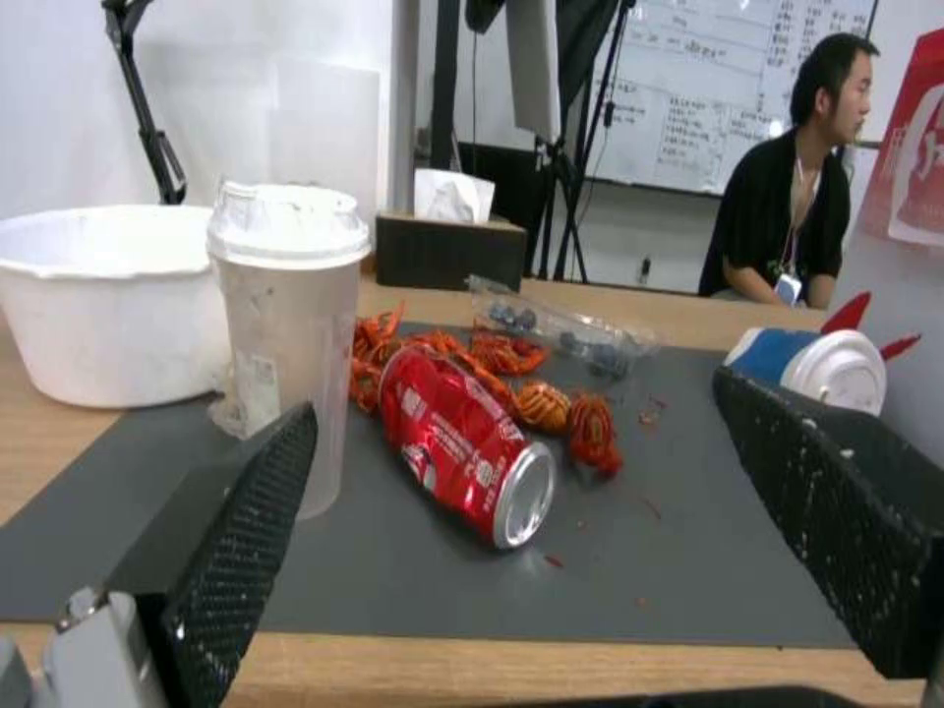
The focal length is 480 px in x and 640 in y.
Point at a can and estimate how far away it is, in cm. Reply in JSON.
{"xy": [463, 448], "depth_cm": 29.9}
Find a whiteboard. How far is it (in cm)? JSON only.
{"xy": [706, 72], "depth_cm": 248.6}
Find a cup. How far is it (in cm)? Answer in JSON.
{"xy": [286, 247], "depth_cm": 23.4}
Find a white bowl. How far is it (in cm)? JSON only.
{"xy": [109, 293], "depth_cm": 33.4}
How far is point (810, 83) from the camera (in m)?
1.62
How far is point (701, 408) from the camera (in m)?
0.49
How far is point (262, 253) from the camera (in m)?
0.23
